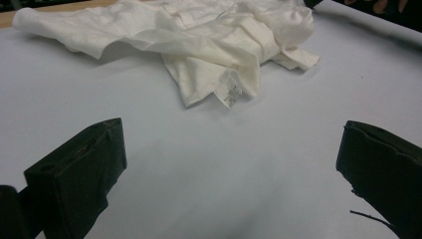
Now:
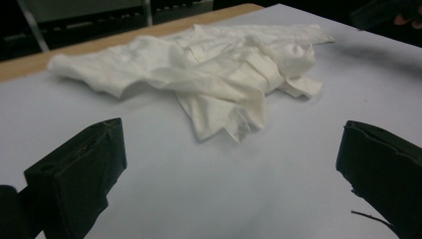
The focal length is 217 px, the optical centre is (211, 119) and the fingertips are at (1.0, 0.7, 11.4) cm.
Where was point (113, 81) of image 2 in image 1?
[91, 40]
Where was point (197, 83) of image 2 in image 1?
[186, 43]
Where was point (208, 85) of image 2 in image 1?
[198, 46]
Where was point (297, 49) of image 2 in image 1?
[295, 15]
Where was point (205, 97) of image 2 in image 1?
[194, 59]
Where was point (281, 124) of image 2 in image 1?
[274, 95]
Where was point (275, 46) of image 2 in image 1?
[271, 12]
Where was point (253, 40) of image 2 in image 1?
[247, 6]
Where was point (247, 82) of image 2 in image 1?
[241, 46]
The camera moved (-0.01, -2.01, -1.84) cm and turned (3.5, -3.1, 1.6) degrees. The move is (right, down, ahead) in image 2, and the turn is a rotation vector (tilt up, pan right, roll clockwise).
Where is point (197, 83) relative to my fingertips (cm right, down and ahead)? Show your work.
Match in image 1: (186, 43)
Lens distortion: small
With the camera's turn undone = (186, 43) rotated by (-3.5, 3.1, -1.6) degrees = (196, 58)
Disparity in y = 58 - 83 = -25 px
Pixels from centre = 58 - 119 = -61 px
Depth = (focal length * move down - pixels from centre * move ahead) / disparity = (217 * (-2.01) - (-61) * (-1.84)) / (-25) = (-436.17 - 112.24) / (-25) = -548.41 / (-25) = 21.9 cm
Right of the camera = (x - centre x) * depth / focal length = (197 - 211) * 21.9 / 217 = -1.4 cm
Down from the camera = (y - centre y) * depth / focal length = (83 - 119) * 21.9 / 217 = -3.6 cm
Offset = (right, down, depth) - fingertips = (-1.4, -3.6, 21.9) - (1.0, 0.7, 11.4) = (-2.4, -4.3, 10.5) cm
Between the fingers? no
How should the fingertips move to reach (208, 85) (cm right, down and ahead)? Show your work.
Match in image 1: (198, 46)
Lens distortion: small
With the camera's turn undone = (198, 46) rotated by (-3.5, 3.1, -1.6) degrees = (208, 61)
Disparity in y = 61 - 85 = -24 px
Pixels from centre = 61 - 119 = -58 px
Depth = (focal length * move down - pixels from centre * move ahead) / disparity = (217 * (-2.01) - (-58) * (-1.84)) / (-24) = (-436.17 - 106.72) / (-24) = -542.89 / (-24) = 22.6 cm
Right of the camera = (x - centre x) * depth / focal length = (208 - 211) * 22.6 / 217 = -0.3 cm
Down from the camera = (y - centre y) * depth / focal length = (85 - 119) * 22.6 / 217 = -3.5 cm
Offset = (right, down, depth) - fingertips = (-0.3, -3.5, 22.6) - (1.0, 0.7, 11.4) = (-1.3, -4.2, 11.2) cm
Between the fingers? no
